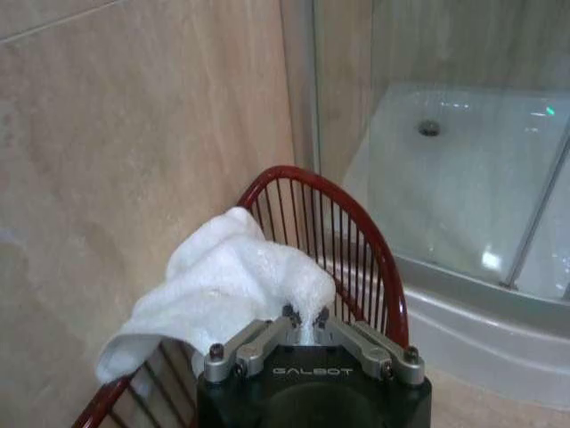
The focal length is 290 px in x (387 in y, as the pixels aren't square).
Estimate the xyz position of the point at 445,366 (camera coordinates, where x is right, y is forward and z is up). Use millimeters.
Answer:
(311, 579, -222)

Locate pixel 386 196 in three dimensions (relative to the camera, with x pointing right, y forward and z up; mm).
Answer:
(173, 525, 30)

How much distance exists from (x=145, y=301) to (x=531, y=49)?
0.489 m

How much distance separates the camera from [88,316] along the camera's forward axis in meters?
0.257

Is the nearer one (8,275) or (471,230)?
(8,275)

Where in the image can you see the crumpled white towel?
[227,289]

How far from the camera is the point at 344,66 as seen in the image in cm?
45.0

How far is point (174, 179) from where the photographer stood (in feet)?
1.022

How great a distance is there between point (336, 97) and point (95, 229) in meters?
0.370

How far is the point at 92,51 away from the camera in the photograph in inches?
8.70

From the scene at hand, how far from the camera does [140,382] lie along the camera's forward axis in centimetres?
29.7

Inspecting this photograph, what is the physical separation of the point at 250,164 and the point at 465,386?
533 mm

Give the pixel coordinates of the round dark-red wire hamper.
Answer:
(356, 259)

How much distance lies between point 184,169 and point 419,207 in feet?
1.278

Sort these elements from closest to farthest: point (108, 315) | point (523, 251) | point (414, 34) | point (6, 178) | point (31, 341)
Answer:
1. point (6, 178)
2. point (31, 341)
3. point (108, 315)
4. point (414, 34)
5. point (523, 251)

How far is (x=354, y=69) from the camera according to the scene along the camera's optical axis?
44.8 centimetres

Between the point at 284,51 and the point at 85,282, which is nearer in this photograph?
the point at 85,282

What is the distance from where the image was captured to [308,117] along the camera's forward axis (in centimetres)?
48.7

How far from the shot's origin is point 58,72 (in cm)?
20.6
